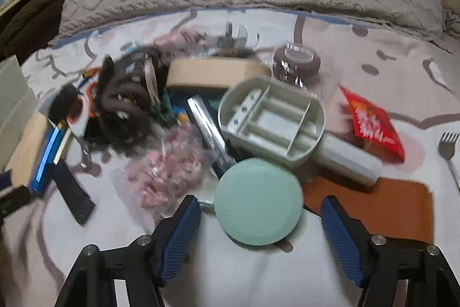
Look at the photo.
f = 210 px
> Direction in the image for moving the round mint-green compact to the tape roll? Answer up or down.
up
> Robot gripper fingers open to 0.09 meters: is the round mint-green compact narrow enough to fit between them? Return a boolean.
true
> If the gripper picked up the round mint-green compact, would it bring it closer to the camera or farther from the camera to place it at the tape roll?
farther
